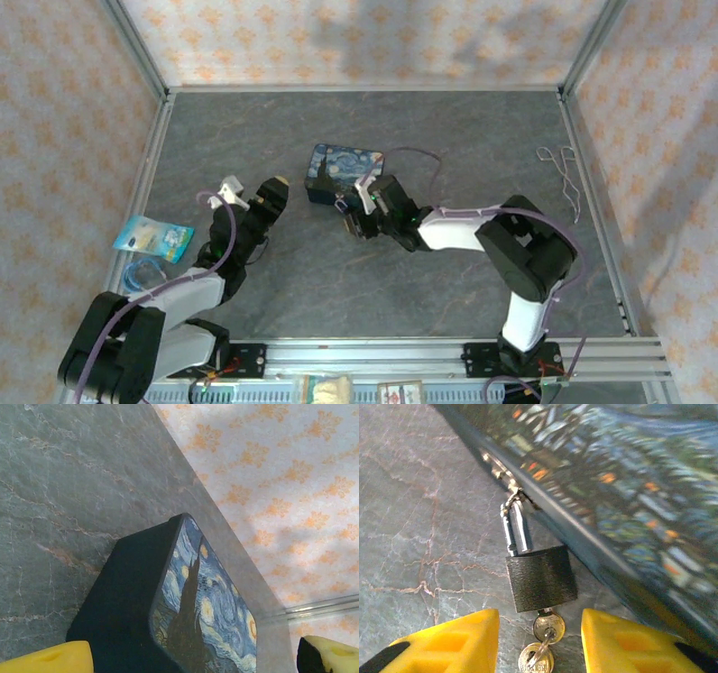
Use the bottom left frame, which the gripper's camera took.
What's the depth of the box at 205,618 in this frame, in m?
approx. 0.237 metres
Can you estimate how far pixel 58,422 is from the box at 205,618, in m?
approx. 0.209 metres
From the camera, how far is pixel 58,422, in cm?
approx. 26.8 centimetres
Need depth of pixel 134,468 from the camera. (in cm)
approx. 35.8 centimetres
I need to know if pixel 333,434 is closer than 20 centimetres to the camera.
no
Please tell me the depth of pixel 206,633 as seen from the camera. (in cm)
approx. 23.1 centimetres
